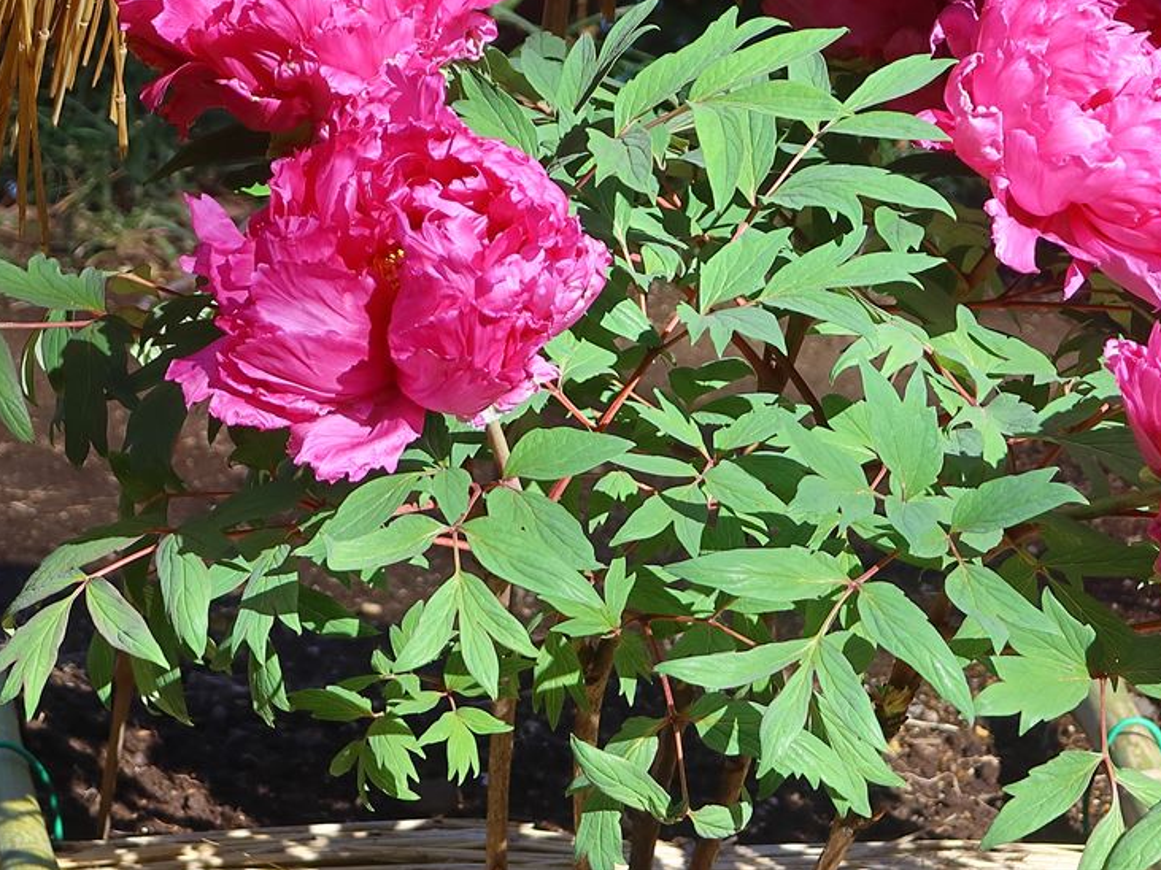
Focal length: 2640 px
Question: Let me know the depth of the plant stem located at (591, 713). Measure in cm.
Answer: 116.9 cm

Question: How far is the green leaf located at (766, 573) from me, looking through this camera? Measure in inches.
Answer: 38.5 in

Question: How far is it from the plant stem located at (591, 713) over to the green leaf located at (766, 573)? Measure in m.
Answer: 0.223 m

